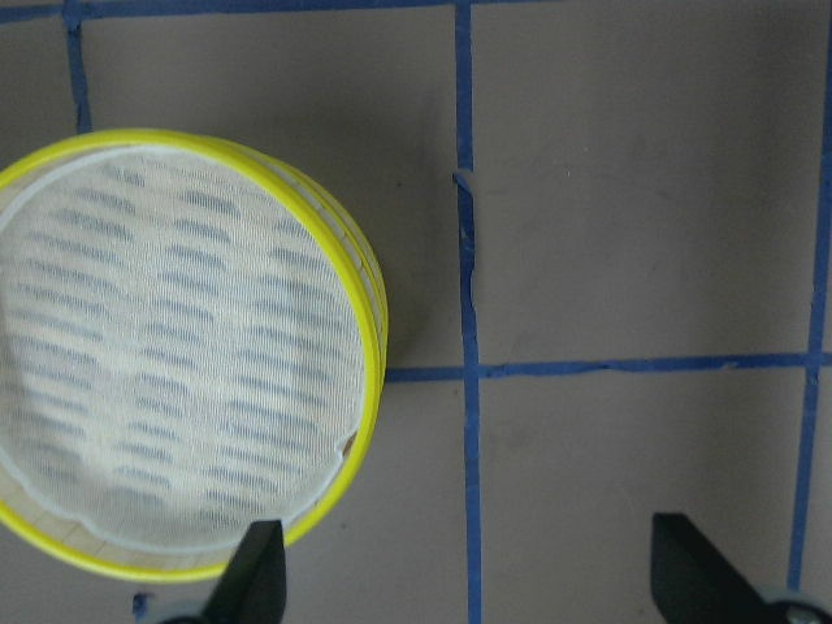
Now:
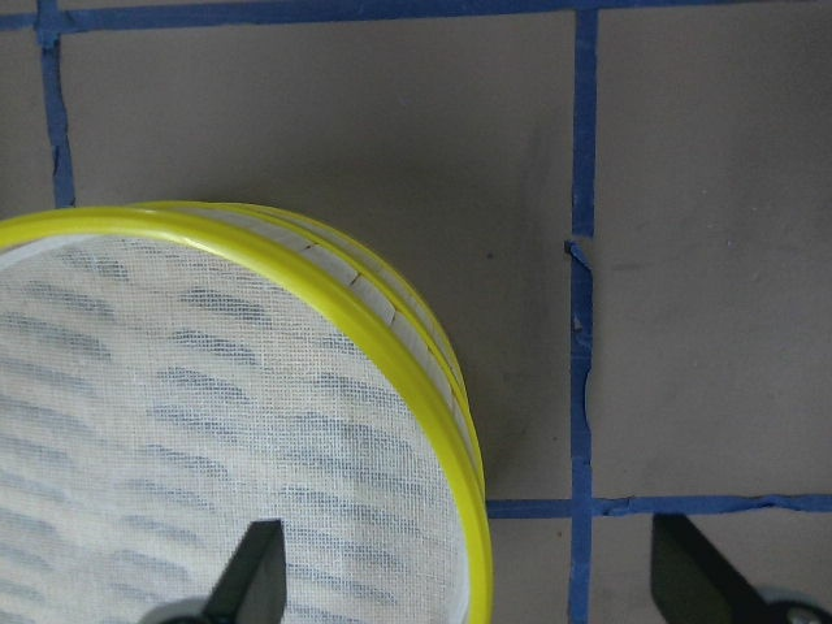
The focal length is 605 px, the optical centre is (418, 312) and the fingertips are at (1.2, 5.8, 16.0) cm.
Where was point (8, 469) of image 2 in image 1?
[63, 319]
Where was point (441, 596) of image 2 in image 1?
[352, 399]
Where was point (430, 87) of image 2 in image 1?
[353, 60]
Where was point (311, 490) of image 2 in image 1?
[268, 328]
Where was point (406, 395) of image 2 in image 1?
[329, 259]
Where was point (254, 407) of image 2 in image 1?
[229, 271]
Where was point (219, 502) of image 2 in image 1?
[207, 337]
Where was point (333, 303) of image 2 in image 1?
[281, 191]
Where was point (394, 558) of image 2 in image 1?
[323, 374]
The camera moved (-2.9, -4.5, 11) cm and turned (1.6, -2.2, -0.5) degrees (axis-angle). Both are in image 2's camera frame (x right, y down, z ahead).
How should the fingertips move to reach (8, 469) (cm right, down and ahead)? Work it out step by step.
Same point in image 1: (63, 319)
Lens distortion: small
With the camera's turn undone = (63, 319) rotated by (-1.6, 2.2, 0.5) degrees = (93, 333)
Shift in y = 333 - 469 = -136 px
Pixels from centre = 333 - 312 = 21 px
Depth = (focal length · move down - pixels from centre · move ahead) / shift = (605 · (-4.5) - 21 · 11) / (-136) = (-2722.5 - 231) / (-136) = -2953.5 / (-136) = 21.7 cm
Right of the camera = (x - centre x) · depth / focal length = (8 - 418) · 21.7 / 605 = -14.7 cm
Down from the camera = (y - centre y) · depth / focal length = (469 - 312) · 21.7 / 605 = 5.6 cm
From the fingertips = (right, down, depth) - fingertips = (-14.7, 5.6, 21.7) - (1.2, 5.8, 16.0) = (-15.9, -0.2, 5.7) cm
Is that point where the fingertips would close? no
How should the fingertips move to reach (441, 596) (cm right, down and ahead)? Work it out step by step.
Same point in image 1: (352, 399)
Lens distortion: small
With the camera's turn undone = (352, 399) rotated by (-1.6, 2.2, 0.5) degrees = (374, 416)
Shift in y = 416 - 596 = -180 px
Pixels from centre = 416 - 312 = 104 px
Depth = (focal length · move down - pixels from centre · move ahead) / shift = (605 · (-4.5) - 104 · 11) / (-180) = (-2722.5 - 1144) / (-180) = -3866.5 / (-180) = 21.5 cm
Right of the camera = (x - centre x) · depth / focal length = (441 - 418) · 21.5 / 605 = 0.8 cm
Down from the camera = (y - centre y) · depth / focal length = (596 - 312) · 21.5 / 605 = 10.1 cm
From the fingertips = (right, down, depth) - fingertips = (0.8, 10.1, 21.5) - (1.2, 5.8, 16.0) = (-0.4, 4.3, 5.5) cm
Is that point where the fingertips would close? no
